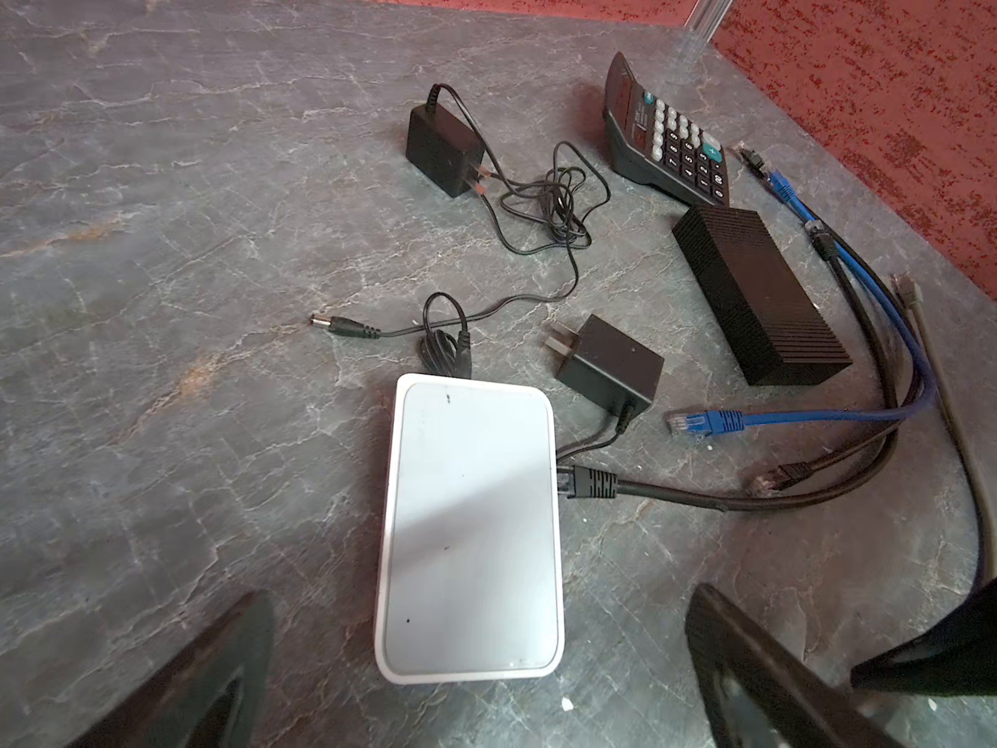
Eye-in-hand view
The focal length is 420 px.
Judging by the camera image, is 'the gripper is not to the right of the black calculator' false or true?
True
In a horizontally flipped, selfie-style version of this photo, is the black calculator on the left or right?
Left
